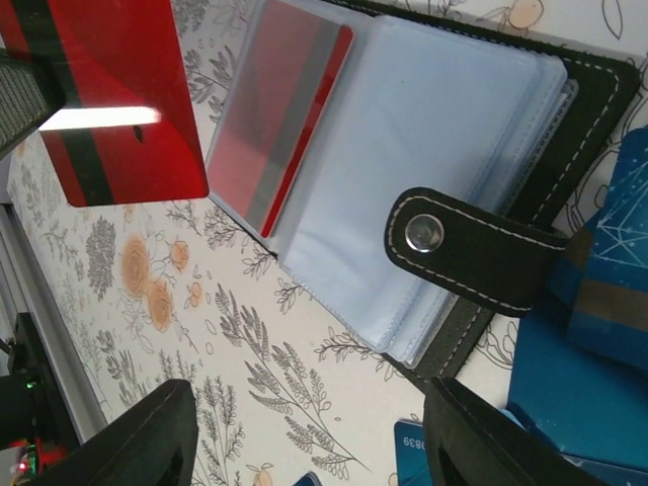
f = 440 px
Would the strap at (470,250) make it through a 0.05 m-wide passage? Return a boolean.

True

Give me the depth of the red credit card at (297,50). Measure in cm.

16.7 cm or so.

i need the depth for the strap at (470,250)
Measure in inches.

The camera is 4.1 in from the strap at (470,250).

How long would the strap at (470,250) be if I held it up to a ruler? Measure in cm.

It's about 3.9 cm long.

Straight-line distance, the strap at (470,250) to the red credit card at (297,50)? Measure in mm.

My estimate is 108 mm.

